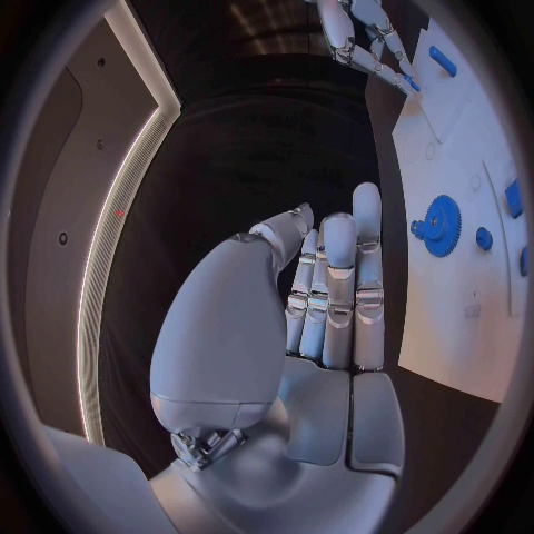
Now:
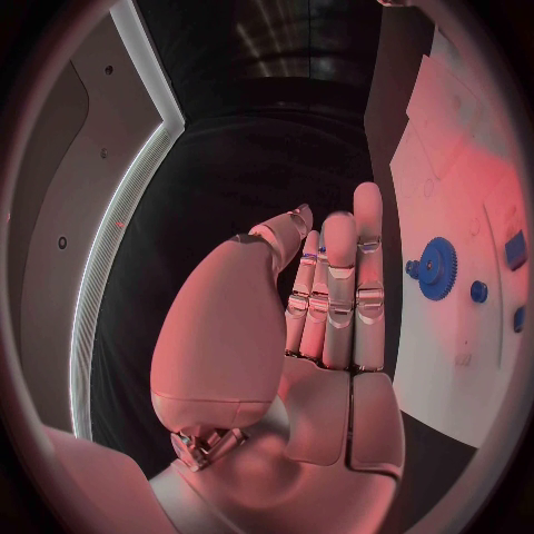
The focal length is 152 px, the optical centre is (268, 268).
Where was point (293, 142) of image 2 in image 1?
[292, 118]
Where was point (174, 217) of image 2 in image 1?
[174, 200]
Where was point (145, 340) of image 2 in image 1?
[150, 326]
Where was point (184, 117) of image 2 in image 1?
[179, 100]
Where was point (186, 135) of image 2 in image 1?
[182, 118]
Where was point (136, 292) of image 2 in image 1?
[139, 278]
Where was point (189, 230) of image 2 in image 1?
[190, 211]
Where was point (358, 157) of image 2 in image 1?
[359, 132]
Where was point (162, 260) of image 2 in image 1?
[165, 244]
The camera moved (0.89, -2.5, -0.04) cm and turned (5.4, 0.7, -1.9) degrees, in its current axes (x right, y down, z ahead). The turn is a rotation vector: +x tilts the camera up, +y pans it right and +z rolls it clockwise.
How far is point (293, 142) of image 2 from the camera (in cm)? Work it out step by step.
Same point in image 1: (292, 118)
Lens distortion: too large to triangulate
Depth by eye ~ 77.9 cm
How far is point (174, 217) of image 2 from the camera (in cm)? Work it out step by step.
Same point in image 1: (174, 200)
Lens distortion: too large to triangulate
Depth by eye ~ 81.1 cm
